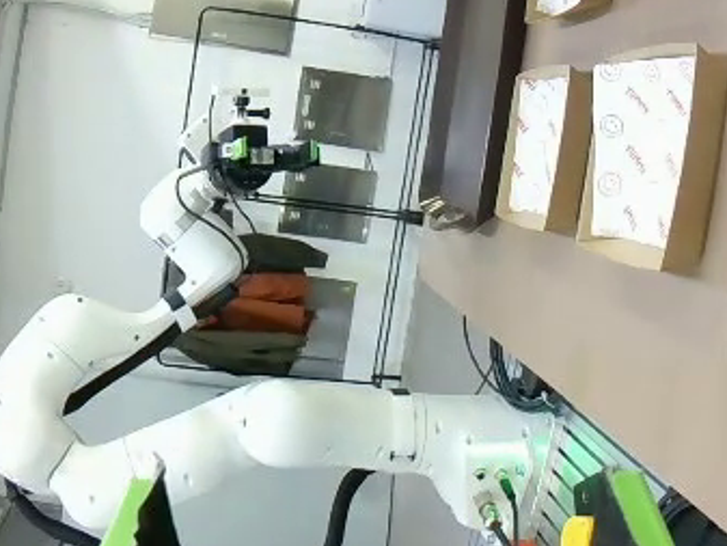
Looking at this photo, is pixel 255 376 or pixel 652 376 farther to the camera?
pixel 255 376

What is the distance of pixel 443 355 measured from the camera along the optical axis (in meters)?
3.807

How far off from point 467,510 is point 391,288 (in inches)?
140.75

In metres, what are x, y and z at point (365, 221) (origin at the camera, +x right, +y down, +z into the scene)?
(0.012, -0.301, 4.534)

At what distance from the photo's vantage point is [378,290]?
4.572 meters

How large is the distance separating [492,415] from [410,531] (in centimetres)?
316.5

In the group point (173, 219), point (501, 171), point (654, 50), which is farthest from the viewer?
point (173, 219)

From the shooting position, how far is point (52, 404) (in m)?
0.970

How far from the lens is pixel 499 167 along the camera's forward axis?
2.769ft

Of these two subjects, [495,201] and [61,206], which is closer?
[495,201]

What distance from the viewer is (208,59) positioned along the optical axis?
14.034 ft

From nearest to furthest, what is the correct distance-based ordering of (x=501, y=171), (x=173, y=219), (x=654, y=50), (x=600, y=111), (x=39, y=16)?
(x=654, y=50), (x=600, y=111), (x=501, y=171), (x=173, y=219), (x=39, y=16)

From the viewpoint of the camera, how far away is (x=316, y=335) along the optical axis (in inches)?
179.29

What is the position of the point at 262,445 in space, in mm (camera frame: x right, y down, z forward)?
(-125, 213, 943)

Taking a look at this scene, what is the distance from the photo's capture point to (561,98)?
656 mm

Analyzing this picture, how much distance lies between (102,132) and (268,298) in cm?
135.8

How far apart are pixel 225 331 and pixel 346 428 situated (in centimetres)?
335.8

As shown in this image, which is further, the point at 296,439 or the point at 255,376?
the point at 255,376

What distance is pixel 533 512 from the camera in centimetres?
95.6

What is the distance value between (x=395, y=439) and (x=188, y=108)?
3.670 meters

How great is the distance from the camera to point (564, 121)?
0.635m

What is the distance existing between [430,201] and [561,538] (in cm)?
50.2

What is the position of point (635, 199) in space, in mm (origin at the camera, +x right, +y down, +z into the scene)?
(186, -50, 511)
